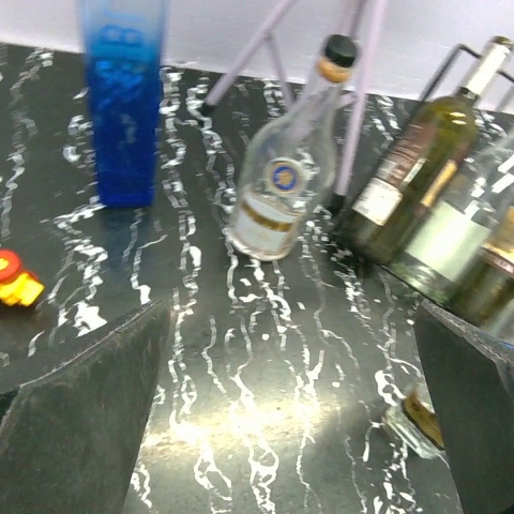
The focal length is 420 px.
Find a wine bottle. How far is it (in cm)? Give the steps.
Location: (420, 163)
Opposite edges: (357, 252), (506, 39)
Apparent size = √((506 − 357)² + (252 − 39)²) = 260 px
Actual size ≈ 29.5 cm
Depth = focal length × actual size / apparent size = 420 × 29.5 / 260 = 47.7 cm
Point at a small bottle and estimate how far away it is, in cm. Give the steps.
Location: (289, 163)
Opposite edges: (264, 126), (335, 170)
Apparent size = √((335 − 264)² + (170 − 126)²) = 84 px
Actual size ≈ 7.9 cm
Depth = focal length × actual size / apparent size = 420 × 7.9 / 84 = 39.5 cm
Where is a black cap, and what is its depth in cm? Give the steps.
Location: (339, 50)
Opposite edges: (326, 47), (355, 54)
Apparent size = √((355 − 326)² + (54 − 47)²) = 30 px
Actual size ≈ 2.3 cm
Depth = focal length × actual size / apparent size = 420 × 2.3 / 30 = 32.2 cm
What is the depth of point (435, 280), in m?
0.521
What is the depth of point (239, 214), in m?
0.455
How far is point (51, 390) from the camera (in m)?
0.077
